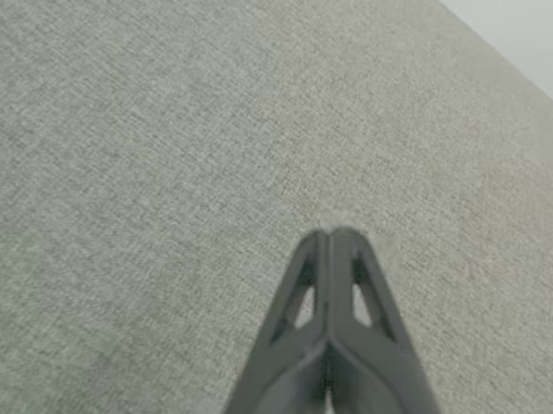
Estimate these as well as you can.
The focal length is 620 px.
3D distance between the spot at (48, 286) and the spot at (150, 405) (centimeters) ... 3.8
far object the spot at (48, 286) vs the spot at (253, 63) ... spot at (253, 63)
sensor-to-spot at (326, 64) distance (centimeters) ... 25.6
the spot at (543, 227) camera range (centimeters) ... 27.6
